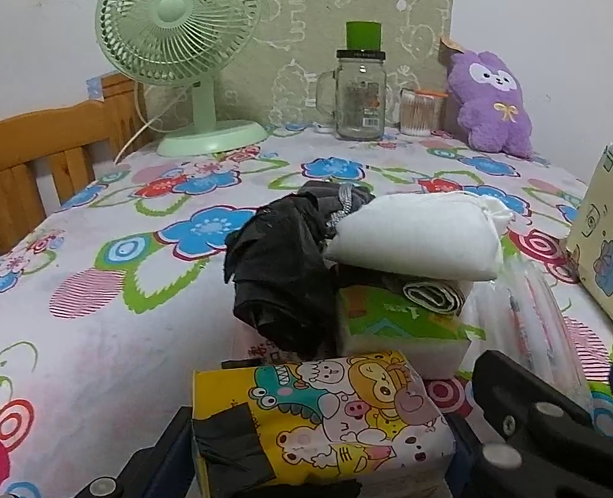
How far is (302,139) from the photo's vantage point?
55.2cm

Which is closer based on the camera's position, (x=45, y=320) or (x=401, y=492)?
(x=401, y=492)

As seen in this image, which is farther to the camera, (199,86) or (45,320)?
(199,86)

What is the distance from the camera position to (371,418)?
0.10m

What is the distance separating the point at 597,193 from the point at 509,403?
0.617ft

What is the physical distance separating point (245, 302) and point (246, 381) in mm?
29

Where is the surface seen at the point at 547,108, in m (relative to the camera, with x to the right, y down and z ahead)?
(0.494, -0.322, 0.632)

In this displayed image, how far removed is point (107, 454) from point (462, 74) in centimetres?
67.2

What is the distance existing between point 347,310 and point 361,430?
0.171 ft

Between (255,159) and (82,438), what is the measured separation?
388mm

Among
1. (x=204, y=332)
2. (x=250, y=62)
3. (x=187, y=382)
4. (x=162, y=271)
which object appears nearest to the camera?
(x=187, y=382)

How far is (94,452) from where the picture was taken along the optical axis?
11.4 centimetres

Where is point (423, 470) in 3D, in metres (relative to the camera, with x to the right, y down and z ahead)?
(0.032, 0.060, 0.086)

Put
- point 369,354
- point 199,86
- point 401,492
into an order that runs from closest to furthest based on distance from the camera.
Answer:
1. point 401,492
2. point 369,354
3. point 199,86

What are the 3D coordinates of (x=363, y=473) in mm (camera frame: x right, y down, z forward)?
(15, 57, 82)

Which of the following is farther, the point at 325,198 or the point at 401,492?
the point at 325,198

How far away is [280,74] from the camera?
62.6 centimetres

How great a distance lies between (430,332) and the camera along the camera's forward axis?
13.7 centimetres

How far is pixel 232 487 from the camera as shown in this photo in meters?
0.08

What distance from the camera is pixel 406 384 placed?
0.11m

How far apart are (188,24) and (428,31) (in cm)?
43.0

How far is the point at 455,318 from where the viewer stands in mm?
144

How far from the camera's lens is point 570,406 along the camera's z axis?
6.6cm
